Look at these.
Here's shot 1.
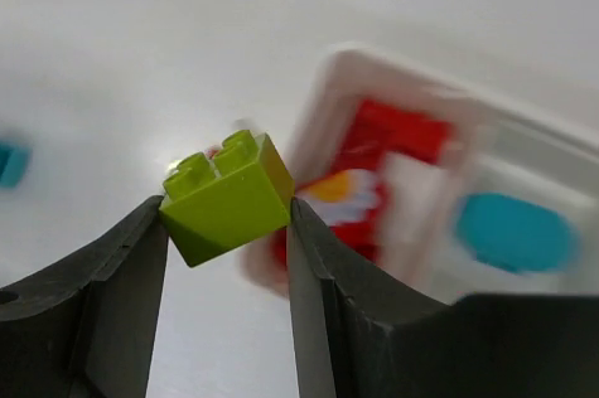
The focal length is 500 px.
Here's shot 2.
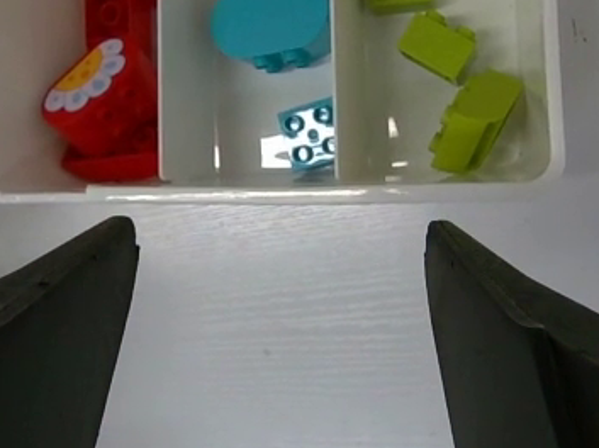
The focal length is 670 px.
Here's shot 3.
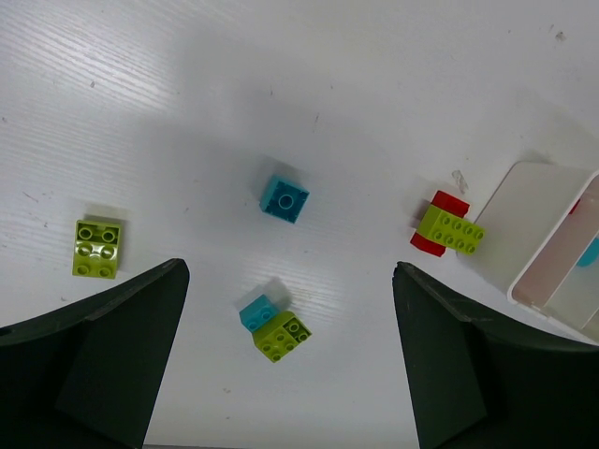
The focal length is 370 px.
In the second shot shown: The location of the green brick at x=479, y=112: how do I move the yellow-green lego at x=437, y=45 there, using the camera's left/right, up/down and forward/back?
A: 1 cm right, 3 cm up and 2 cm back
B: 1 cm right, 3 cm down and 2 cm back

B

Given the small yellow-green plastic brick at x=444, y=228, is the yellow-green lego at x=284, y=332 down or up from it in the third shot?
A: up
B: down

B

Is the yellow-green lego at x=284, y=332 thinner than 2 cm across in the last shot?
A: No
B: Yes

A

